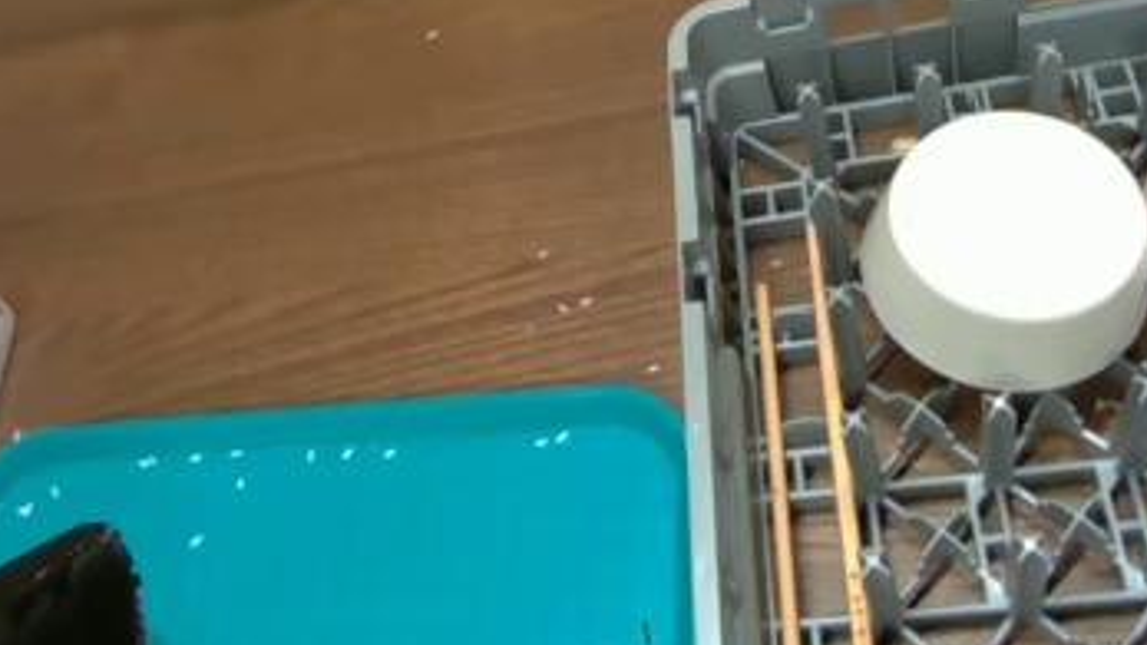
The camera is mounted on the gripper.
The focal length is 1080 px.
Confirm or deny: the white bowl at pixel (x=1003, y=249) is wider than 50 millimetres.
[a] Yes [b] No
a
